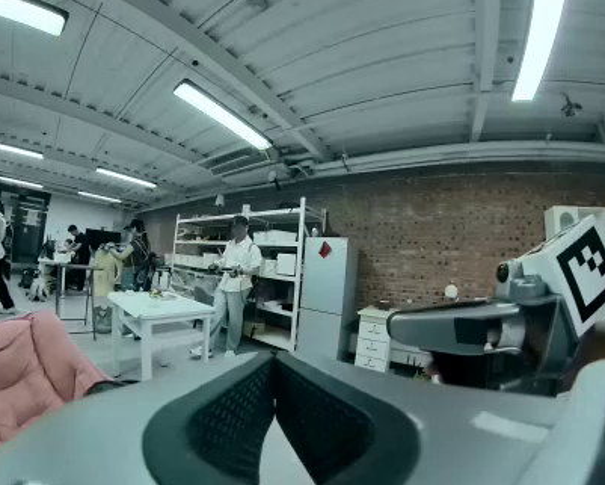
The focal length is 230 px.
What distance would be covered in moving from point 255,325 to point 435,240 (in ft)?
8.28

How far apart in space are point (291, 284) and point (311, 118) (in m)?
2.14

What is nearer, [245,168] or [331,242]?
[331,242]

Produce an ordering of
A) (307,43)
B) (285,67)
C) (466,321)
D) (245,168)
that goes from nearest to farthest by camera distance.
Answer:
(466,321) → (307,43) → (285,67) → (245,168)

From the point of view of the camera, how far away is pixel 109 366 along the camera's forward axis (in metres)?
1.58

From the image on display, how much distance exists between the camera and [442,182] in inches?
102.85

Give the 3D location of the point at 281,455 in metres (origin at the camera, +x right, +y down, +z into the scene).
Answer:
(-0.090, 1.310, 1.086)

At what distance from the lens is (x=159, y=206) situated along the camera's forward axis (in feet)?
18.12

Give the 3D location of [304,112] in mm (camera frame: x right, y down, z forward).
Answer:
(44, -1518, 2454)

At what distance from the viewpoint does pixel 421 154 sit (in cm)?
243.2

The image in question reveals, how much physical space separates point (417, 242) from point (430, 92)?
166.8 centimetres

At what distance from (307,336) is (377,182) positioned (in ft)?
7.25

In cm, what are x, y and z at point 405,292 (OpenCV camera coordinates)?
(127.3, 60.8, 269.3)

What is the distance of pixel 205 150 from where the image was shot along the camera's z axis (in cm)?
338.5

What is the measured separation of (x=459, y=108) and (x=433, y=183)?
941mm

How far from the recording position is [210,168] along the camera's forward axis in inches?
141.06

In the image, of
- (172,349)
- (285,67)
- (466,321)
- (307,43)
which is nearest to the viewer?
(466,321)

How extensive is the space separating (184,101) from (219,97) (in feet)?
1.46

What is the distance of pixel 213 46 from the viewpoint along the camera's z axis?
1.39 metres

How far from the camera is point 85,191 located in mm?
4129

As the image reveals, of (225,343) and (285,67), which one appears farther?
(225,343)

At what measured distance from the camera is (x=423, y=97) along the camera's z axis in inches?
78.92

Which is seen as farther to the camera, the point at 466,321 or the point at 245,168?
the point at 245,168
